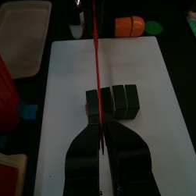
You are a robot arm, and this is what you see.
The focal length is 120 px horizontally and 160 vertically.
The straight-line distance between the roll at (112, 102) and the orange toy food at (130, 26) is 17.8 cm.
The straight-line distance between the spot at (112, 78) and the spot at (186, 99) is 15.4 cm.
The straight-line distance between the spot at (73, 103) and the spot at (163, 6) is 35.6 cm.
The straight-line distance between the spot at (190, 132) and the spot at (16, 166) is 29.8 cm.
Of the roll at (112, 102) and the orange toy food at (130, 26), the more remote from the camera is the orange toy food.
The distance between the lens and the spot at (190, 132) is 21.5 cm.
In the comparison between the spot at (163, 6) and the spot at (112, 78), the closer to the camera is the spot at (112, 78).
